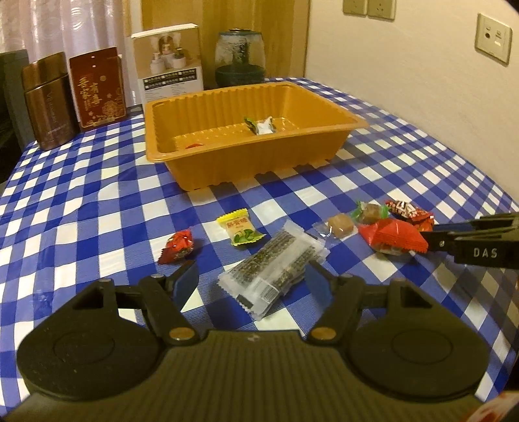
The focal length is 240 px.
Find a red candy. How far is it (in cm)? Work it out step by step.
Position in the image: (177, 248)
Endpoints: (161, 251), (193, 241)
Apparent span = sqrt((193 - 161)^2 + (251 - 241)^2) = 34 px
Actual span: about 2.8 cm
Depth = focal length * actual span / apparent span = 240 * 2.8 / 34 = 19.8 cm
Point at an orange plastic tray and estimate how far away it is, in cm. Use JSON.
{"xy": [324, 130], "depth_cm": 26.0}
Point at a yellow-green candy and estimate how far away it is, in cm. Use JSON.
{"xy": [242, 231], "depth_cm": 21.8}
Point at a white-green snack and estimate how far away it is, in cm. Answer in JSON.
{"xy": [263, 126], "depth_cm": 35.5}
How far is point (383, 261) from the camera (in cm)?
20.0
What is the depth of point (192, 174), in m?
0.252
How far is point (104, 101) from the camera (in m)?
0.402
